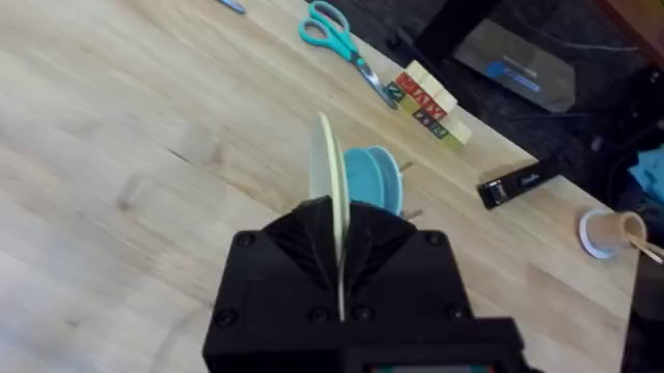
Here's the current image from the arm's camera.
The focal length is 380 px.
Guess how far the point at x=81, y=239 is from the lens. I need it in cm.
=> 41.8
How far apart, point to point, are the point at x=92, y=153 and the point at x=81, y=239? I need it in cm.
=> 10.1
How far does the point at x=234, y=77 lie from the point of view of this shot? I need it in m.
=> 0.526
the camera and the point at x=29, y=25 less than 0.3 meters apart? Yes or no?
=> no
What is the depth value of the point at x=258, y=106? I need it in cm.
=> 52.6
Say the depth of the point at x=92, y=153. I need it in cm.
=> 44.4
